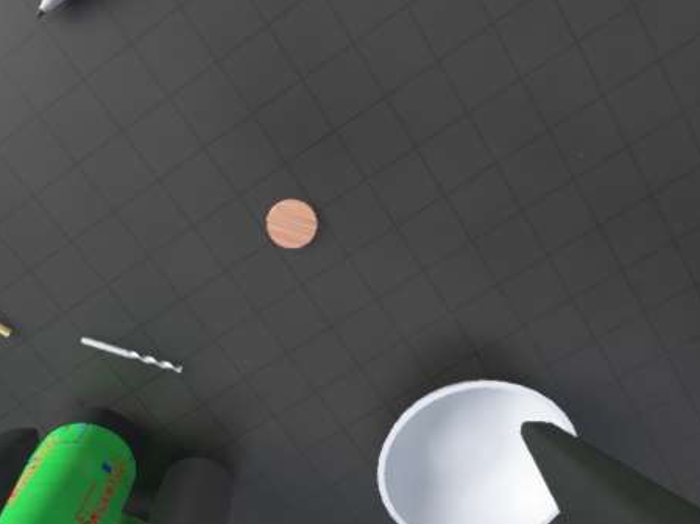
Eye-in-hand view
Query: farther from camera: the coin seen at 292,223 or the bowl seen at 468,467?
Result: bowl
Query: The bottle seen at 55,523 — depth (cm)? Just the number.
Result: 20.0
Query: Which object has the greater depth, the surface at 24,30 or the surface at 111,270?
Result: surface at 111,270
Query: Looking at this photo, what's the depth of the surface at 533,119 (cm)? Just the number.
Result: 24.5
